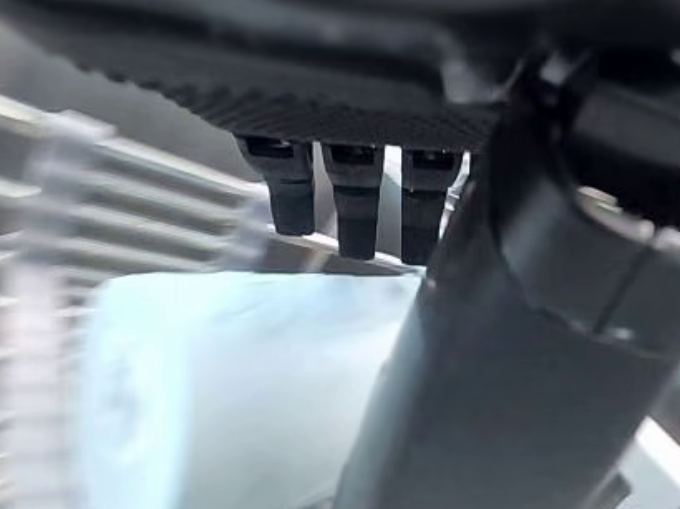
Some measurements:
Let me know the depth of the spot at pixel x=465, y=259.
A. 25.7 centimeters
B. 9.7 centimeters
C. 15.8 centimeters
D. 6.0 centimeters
D.
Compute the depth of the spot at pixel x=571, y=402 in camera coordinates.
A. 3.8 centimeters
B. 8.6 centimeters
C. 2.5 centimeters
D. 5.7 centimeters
D.
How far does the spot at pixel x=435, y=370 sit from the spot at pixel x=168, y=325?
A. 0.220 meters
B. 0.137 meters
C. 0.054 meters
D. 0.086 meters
D.
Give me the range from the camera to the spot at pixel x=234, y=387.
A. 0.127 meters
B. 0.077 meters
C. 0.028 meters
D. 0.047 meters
A.
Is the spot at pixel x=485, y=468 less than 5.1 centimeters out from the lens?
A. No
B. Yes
A.
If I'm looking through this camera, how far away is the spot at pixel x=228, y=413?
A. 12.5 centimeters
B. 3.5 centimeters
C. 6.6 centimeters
A.
